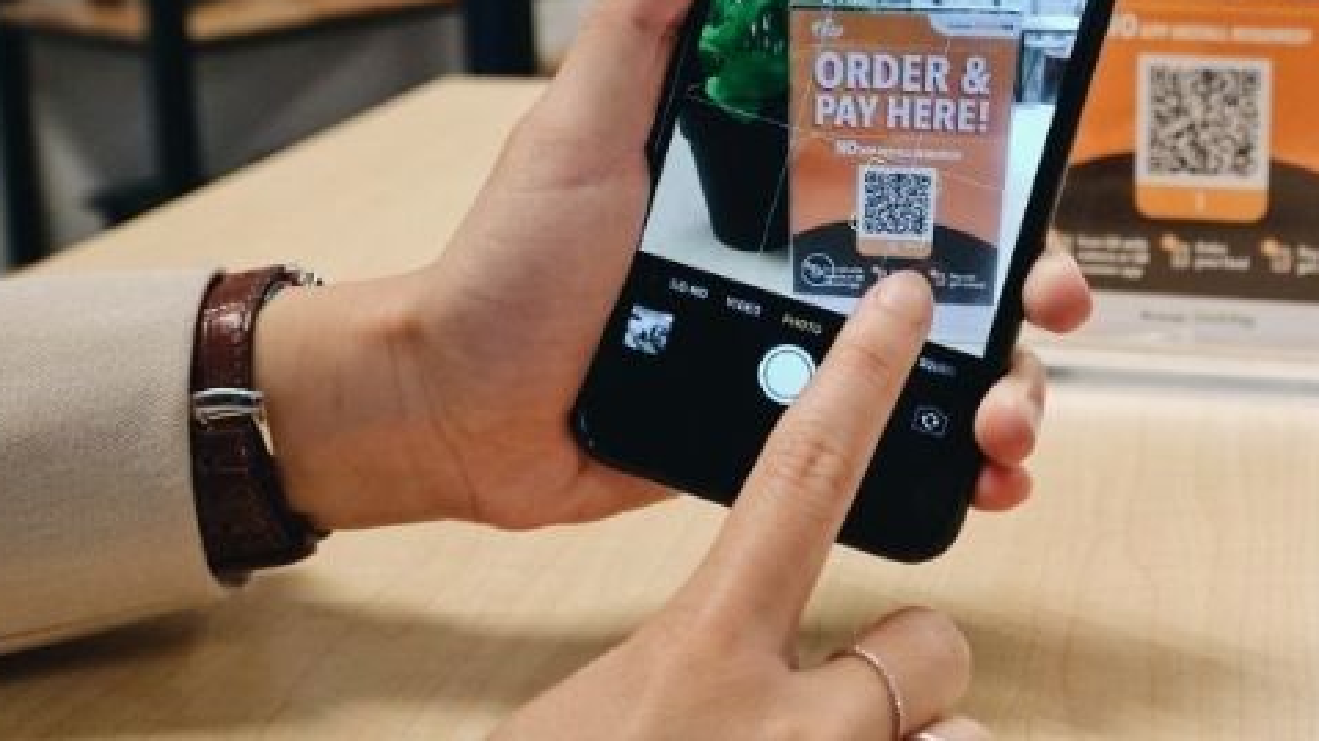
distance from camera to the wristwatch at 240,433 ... 55.6 centimeters
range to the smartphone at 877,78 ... 56.0 centimeters
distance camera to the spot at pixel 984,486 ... 54.7 centimeters
